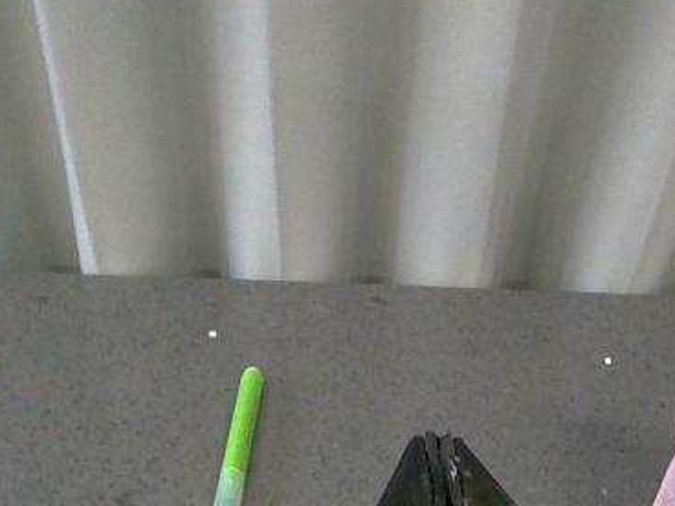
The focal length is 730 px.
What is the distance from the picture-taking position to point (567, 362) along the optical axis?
56.0 centimetres

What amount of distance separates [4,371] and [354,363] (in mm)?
255

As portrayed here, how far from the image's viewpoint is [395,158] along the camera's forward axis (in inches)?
24.02

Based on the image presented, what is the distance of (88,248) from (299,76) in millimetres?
240

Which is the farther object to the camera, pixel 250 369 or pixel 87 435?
pixel 250 369

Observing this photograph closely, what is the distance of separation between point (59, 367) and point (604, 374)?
40.6 cm

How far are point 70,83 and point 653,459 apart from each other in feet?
1.603

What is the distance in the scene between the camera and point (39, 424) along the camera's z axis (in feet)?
1.576

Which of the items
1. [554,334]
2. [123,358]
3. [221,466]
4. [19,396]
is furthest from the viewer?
[554,334]

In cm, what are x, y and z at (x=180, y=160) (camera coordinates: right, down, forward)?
(-13.0, -7.6, 62.1)

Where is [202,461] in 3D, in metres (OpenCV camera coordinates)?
(-0.085, 0.132, 0.456)

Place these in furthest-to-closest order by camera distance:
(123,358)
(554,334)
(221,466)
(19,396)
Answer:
(554,334), (123,358), (19,396), (221,466)

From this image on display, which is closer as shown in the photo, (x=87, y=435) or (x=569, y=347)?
(x=87, y=435)

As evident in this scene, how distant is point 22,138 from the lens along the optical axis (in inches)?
24.41

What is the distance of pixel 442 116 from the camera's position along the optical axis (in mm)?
568

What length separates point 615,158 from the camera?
587mm

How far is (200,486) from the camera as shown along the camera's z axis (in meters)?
0.437

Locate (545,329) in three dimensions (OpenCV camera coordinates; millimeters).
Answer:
(172, 63, 598)

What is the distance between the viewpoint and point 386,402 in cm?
51.2

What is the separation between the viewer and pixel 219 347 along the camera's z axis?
1.852 ft

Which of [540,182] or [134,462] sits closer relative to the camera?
[134,462]

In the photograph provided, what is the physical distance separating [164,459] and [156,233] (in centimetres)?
24.5

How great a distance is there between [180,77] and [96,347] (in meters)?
0.218
